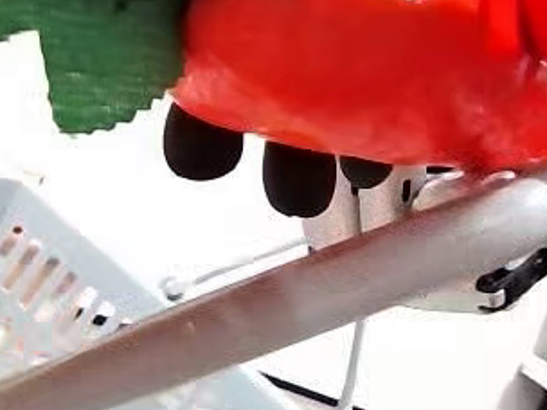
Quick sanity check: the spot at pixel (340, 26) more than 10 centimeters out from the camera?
no
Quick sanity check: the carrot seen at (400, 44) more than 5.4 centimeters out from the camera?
yes
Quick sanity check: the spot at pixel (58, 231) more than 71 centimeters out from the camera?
no
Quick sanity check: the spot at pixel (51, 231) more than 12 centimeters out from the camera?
yes
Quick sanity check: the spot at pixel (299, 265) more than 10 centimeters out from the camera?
no
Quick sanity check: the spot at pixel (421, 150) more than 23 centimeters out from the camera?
no
